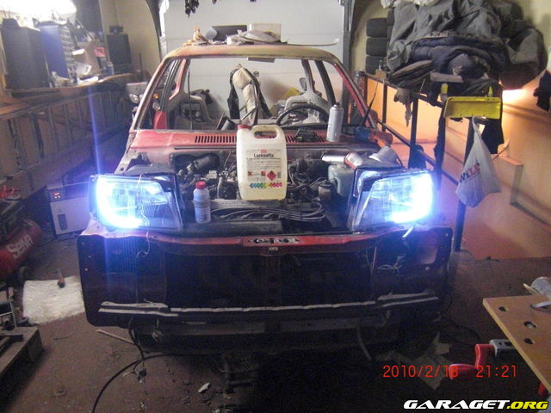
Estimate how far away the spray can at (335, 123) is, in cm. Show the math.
Endpoints: (337, 103), (332, 142)
Real size ≈ 19.7 cm
Size in pixels = √((337 − 332)² + (142 − 103)²) = 39 px
Focal length ≈ 450 px
Distance = focal length × real size / size in pixels = 450 × 19.7 / 39 = 227.3 cm
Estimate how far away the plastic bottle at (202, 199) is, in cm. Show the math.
Endpoints: (200, 180), (202, 223)
Real size ≈ 15.6 cm
Size in pixels = √((202 − 200)² + (223 − 180)²) = 43 px
Distance = focal length × real size / size in pixels = 450 × 15.6 / 43 = 163.3 cm
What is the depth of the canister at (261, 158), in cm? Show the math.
Endpoints: (261, 124), (261, 201)
Real size ≈ 30.7 cm
Size in pixels = 201 − 124 = 77 px
Distance = focal length × real size / size in pixels = 450 × 30.7 / 77 = 179.4 cm
